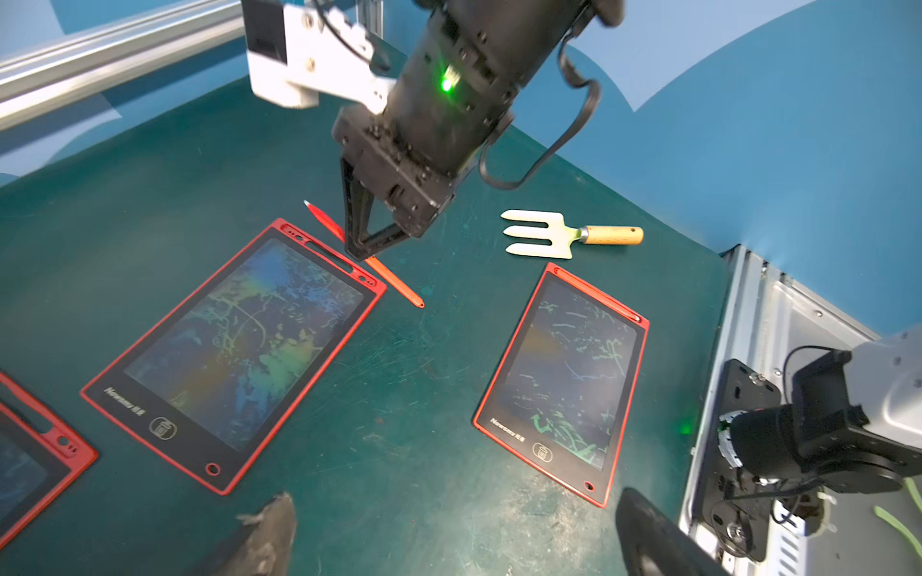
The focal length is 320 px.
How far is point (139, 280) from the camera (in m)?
0.299
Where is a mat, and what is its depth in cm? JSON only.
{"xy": [398, 398], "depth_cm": 30.3}
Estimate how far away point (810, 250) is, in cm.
45.8
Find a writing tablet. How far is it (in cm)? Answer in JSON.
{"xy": [235, 350], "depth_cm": 29.0}
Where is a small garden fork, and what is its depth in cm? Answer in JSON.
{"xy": [549, 234], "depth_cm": 42.2}
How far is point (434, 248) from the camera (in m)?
0.381
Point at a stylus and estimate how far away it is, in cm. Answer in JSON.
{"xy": [394, 281], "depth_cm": 35.1}
